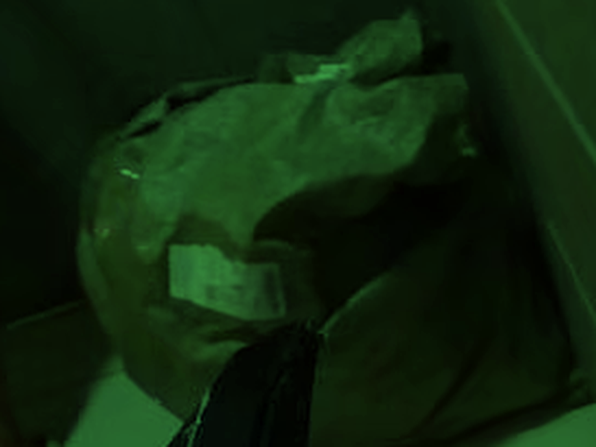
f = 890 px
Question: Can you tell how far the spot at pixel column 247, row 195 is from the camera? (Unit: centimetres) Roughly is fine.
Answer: 89 centimetres

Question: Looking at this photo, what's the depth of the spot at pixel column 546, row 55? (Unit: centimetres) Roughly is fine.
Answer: 57 centimetres

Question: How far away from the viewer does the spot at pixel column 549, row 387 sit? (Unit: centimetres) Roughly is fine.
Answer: 102 centimetres

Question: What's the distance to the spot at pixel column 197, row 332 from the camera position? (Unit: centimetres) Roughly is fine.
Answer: 97 centimetres

